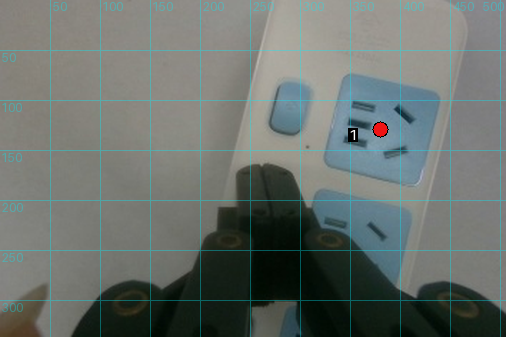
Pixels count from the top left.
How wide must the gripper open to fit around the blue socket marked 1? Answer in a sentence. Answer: That'd be about 3.4 cm.
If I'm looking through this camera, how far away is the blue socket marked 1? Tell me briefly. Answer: Depth: 10.9 cm.
